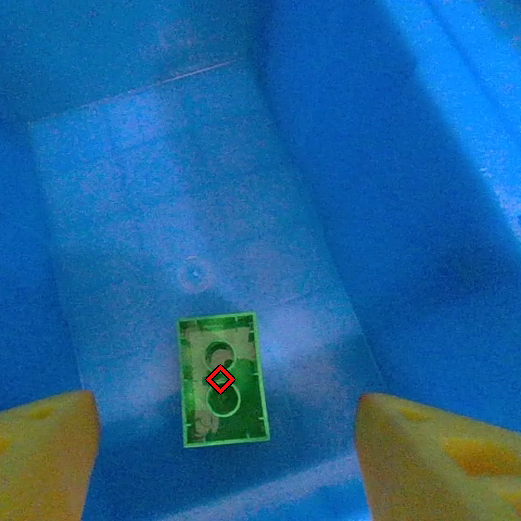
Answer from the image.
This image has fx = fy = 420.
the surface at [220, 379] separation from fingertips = 7 cm.
